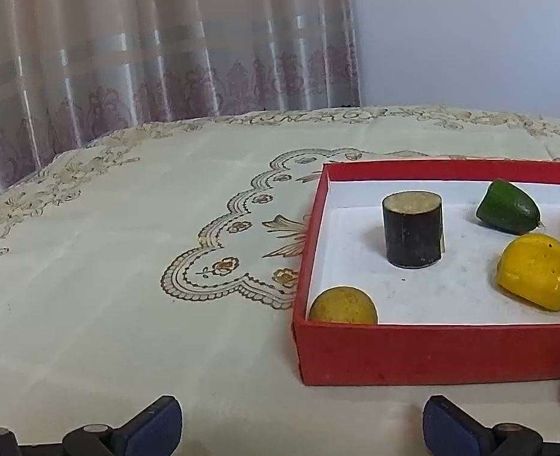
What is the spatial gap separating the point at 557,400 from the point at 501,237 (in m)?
0.136

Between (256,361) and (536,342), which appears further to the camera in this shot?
(256,361)

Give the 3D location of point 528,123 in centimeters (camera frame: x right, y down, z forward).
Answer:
(33.5, -15.4, 54.0)

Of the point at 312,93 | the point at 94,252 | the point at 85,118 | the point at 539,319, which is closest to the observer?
the point at 539,319

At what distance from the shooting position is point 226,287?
255 mm

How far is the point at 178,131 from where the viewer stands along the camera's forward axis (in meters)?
0.646

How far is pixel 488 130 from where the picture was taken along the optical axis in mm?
507

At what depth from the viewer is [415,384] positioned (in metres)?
0.168

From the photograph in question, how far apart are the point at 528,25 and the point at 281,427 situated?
1.262 m

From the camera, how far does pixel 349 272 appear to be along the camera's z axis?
250 millimetres

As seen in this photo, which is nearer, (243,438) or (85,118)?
(243,438)

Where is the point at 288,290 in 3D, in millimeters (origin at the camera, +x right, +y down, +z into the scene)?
(4, 34, 245)

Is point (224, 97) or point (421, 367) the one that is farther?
point (224, 97)

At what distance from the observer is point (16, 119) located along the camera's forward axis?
0.717 meters

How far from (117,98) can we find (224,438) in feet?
2.836

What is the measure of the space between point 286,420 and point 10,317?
8.10 inches

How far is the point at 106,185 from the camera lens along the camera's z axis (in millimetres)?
475

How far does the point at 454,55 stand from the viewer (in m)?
1.165

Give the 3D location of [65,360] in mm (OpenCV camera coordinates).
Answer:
(-113, 65, 210)

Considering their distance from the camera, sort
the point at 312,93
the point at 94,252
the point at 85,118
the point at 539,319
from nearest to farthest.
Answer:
the point at 539,319
the point at 94,252
the point at 85,118
the point at 312,93

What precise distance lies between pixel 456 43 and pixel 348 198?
3.505 ft

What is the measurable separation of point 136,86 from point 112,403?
0.833m

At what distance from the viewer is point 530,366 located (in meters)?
0.152
